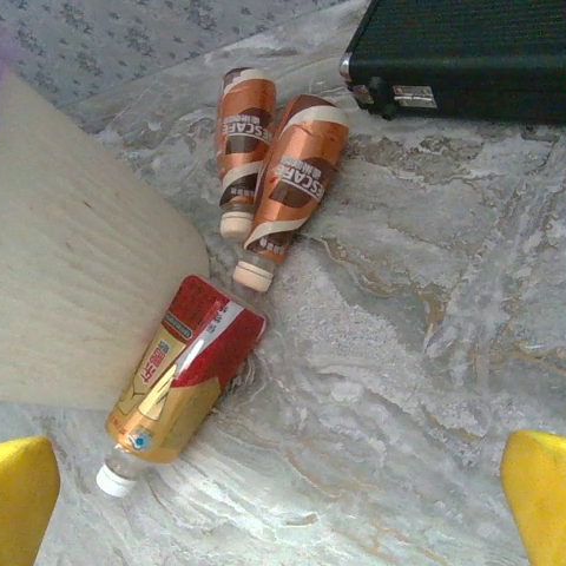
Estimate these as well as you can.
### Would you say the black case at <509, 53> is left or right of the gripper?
Confirmed: right.

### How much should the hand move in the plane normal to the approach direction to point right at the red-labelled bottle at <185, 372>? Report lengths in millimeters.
It's 66 mm to the left and 132 mm down in the gripper's frame.

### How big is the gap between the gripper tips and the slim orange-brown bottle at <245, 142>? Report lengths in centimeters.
It measures 36.8 cm.

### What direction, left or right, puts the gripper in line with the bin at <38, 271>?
left

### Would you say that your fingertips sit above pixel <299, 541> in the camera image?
Yes.

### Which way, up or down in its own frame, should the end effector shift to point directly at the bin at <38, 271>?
To aim directly at the bin at <38, 271>, the end effector must shift, in its own frame, down.

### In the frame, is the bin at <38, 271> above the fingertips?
Yes.

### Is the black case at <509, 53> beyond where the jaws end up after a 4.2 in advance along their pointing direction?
yes

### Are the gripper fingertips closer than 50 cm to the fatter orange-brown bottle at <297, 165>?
yes

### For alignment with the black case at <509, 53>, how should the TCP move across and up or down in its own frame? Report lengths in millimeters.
The in-plane displacement from the gripper axis to the black case at <509, 53> amounts to 151 mm to the right and 81 mm up.

